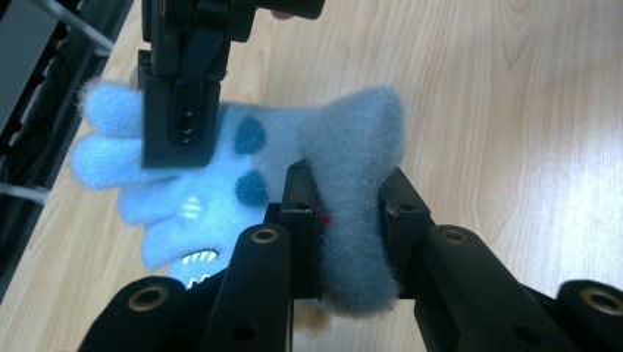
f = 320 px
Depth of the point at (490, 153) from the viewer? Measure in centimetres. 21.6 centimetres.
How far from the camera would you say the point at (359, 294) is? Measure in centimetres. 7.3 centimetres.
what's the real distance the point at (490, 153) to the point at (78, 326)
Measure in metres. 0.394 metres.
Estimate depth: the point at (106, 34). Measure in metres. 1.565 metres.
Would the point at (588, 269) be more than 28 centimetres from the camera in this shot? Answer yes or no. No.
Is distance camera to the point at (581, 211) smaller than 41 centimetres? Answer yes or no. Yes.
